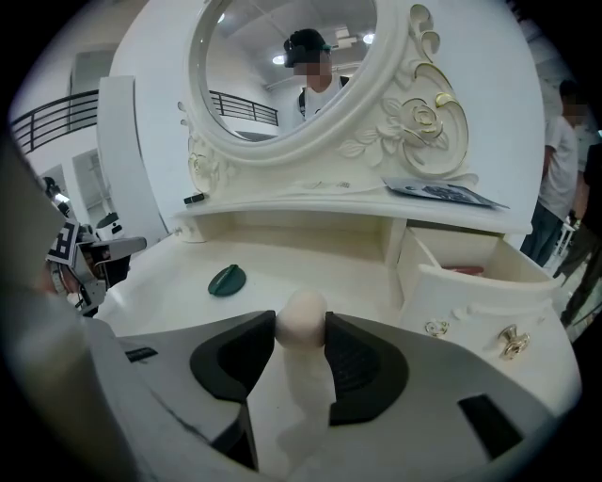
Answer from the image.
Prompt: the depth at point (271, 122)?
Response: Approximately 387.1 cm.

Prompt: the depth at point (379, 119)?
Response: Approximately 15.5 cm.

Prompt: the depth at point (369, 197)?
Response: Approximately 13.0 cm.

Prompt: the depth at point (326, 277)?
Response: Approximately 17.3 cm.

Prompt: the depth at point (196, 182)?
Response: Approximately 36.3 cm.

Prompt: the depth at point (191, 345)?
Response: Approximately 4.6 cm.

